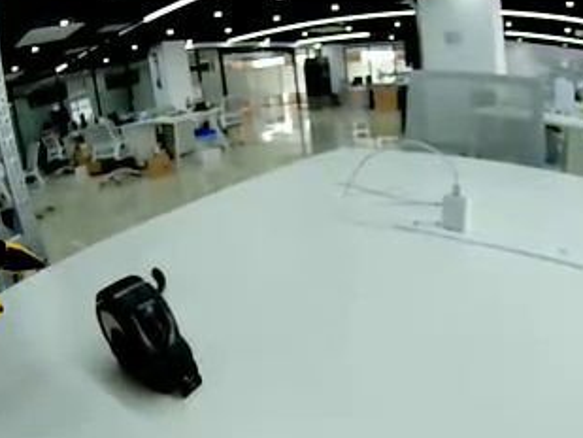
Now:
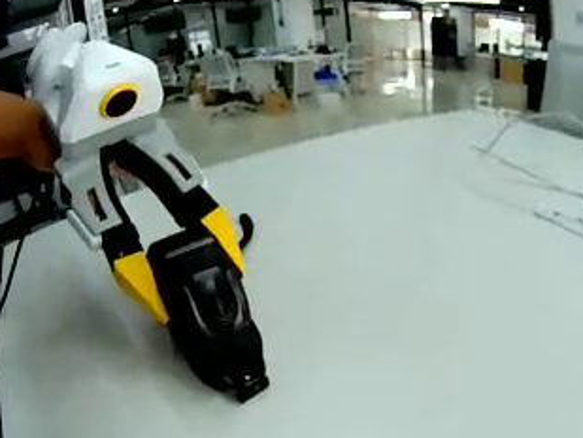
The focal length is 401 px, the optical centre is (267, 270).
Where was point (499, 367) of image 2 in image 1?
[370, 340]
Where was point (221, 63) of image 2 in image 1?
[104, 131]
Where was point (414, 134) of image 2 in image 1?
[286, 180]
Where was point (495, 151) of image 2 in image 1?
[357, 183]
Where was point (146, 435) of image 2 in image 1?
[118, 434]
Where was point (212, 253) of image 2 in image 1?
[147, 290]
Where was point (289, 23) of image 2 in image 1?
[167, 83]
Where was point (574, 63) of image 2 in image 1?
[437, 85]
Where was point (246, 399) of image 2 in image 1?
[187, 394]
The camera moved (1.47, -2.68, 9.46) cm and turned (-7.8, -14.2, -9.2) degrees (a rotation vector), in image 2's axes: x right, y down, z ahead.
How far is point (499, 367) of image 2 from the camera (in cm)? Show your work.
In image 1: (370, 340)
Lens distortion: too large to triangulate
Estimated depth ≈ 23.3 cm
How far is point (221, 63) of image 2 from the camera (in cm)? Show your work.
In image 1: (104, 131)
Lens distortion: too large to triangulate
Estimated depth ≈ 448.1 cm
